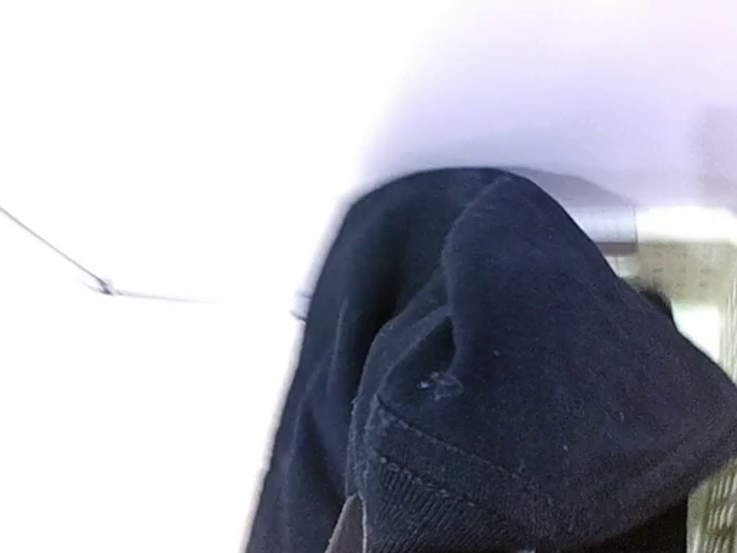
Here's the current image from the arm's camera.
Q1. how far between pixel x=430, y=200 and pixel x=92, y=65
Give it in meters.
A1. approximately 0.224 metres

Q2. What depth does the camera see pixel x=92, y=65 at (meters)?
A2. approximately 0.250 metres

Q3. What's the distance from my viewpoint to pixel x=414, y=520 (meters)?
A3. approximately 0.073 metres

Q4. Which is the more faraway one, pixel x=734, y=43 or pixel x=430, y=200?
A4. pixel x=430, y=200

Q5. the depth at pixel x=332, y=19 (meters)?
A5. approximately 0.184 metres

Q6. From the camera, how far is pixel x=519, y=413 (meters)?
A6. approximately 0.093 metres

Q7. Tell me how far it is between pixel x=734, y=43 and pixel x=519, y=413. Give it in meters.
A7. approximately 0.154 metres

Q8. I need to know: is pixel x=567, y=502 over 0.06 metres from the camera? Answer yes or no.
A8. yes

